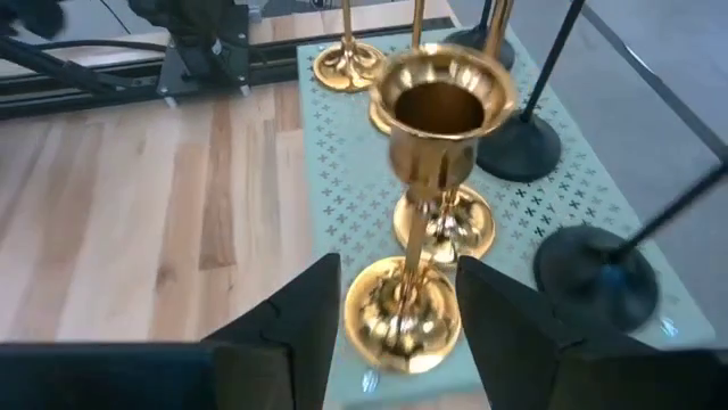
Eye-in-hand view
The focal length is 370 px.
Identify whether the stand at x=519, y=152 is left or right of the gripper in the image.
right
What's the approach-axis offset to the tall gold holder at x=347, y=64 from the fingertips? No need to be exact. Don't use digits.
twenty-five centimetres
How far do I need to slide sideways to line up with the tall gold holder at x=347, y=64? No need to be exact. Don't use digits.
left by three centimetres
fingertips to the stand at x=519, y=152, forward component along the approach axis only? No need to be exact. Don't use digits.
sixteen centimetres
